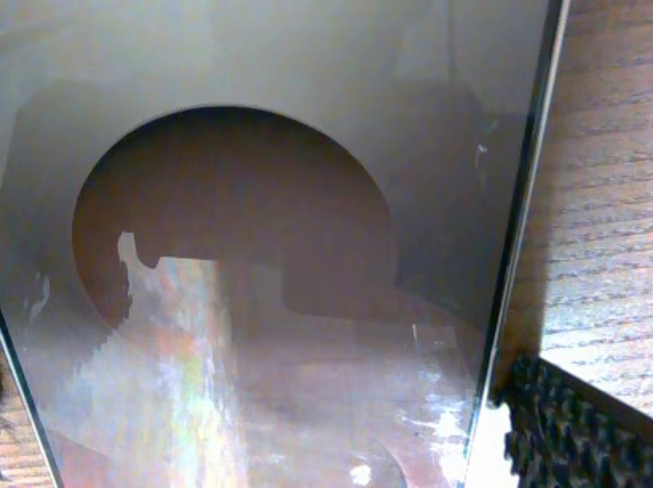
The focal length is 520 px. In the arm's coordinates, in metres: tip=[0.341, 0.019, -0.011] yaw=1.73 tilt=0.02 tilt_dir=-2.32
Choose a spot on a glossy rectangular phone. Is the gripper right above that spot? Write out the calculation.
Glossy rectangular phone: at (232, 94)
Going straight down, the gripper lands at: (260, 378)
Error right in the picture ~ -0.005 m
Error up in the picture ~ 0.053 m
Picture right, in the arm's axes = (cos(yaw), sin(yaw)) = (cos(1.73), sin(1.73)) = (-0.159, 0.987)
Picture up, in the arm's axes = (-sin(yaw), cos(yaw)) = (-0.987, -0.159)
Move = error right * picture right + error up * picture up = -0.005 * (-0.159, 0.987) + 0.053 * (-0.987, -0.159) = (-0.052, -0.013) m
Goal = tip + move = (0.341, 0.019) + (-0.052, -0.013) = (0.289, 0.006) m
Length of the move = sqrt((-0.052)**2 + (-0.013)**2) = 0.054 m
Lined up (within 0.02 m)? 0.054 >= 0.02, so no
